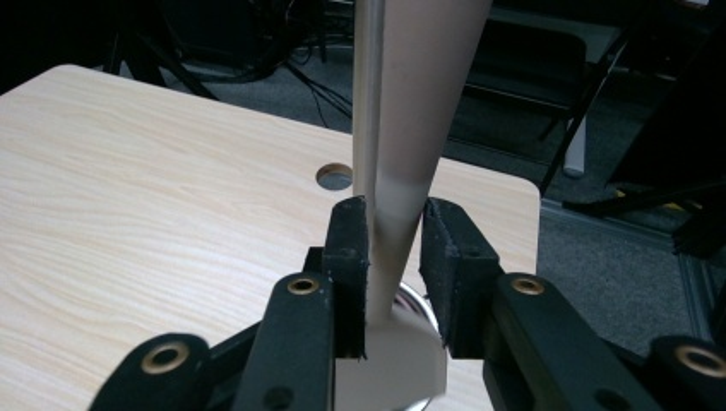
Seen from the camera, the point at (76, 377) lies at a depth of 31.8cm.
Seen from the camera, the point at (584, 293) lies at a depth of 107.3cm.
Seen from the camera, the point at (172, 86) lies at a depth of 175.1cm.
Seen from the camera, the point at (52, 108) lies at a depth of 56.5cm.
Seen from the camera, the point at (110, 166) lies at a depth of 48.6cm.
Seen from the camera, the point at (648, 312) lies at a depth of 104.0cm.
